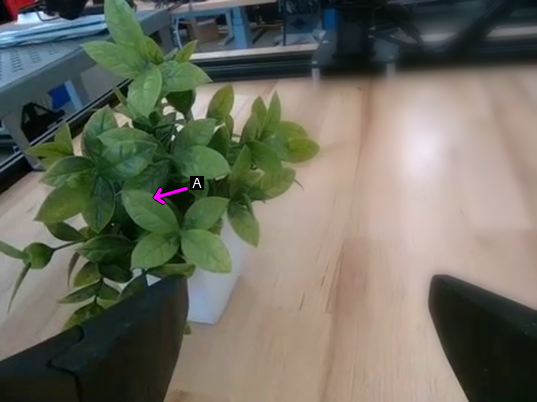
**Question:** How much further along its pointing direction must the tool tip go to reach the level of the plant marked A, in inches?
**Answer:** 2.6

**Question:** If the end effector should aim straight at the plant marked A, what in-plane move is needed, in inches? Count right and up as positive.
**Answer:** -2.4, 0.4

